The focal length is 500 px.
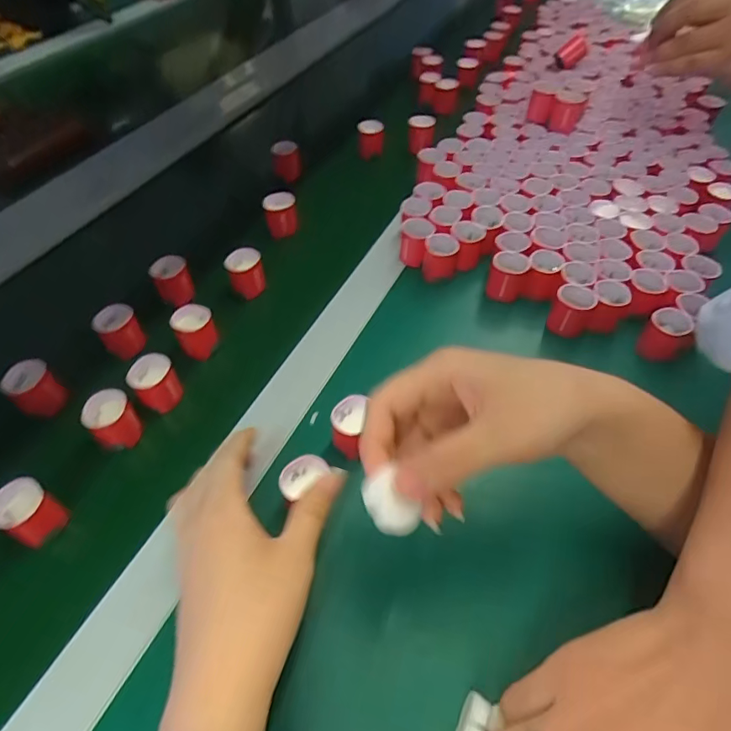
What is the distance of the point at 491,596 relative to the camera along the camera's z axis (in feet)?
1.03

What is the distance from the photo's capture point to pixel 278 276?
529 millimetres

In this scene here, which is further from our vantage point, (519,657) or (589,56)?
(589,56)

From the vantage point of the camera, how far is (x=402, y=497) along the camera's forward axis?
0.723 ft

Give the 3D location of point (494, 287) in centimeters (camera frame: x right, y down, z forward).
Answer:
(11.5, -7.0, 44.6)

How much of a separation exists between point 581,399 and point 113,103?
4.681ft

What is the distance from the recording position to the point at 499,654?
29.6 cm

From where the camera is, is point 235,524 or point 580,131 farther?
point 580,131

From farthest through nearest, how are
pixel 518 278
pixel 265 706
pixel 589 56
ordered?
pixel 589 56 → pixel 518 278 → pixel 265 706

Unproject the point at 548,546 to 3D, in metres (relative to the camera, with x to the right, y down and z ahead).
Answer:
(0.120, 0.119, 0.326)

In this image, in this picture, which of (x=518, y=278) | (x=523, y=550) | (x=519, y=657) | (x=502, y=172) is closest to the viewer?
(x=519, y=657)

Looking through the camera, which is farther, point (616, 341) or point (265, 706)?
point (616, 341)

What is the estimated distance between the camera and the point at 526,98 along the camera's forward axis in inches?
23.92

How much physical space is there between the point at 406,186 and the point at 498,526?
450mm

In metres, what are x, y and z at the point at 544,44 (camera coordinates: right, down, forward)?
(0.268, -0.482, 0.749)

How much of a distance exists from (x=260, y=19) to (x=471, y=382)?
4.732ft

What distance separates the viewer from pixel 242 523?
24.5 cm

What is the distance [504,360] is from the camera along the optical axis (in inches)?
9.52

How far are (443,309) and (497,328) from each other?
55 millimetres

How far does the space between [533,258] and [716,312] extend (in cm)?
20.4

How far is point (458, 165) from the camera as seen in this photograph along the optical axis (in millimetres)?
526

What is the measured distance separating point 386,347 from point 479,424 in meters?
0.27

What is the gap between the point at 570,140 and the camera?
57.0cm
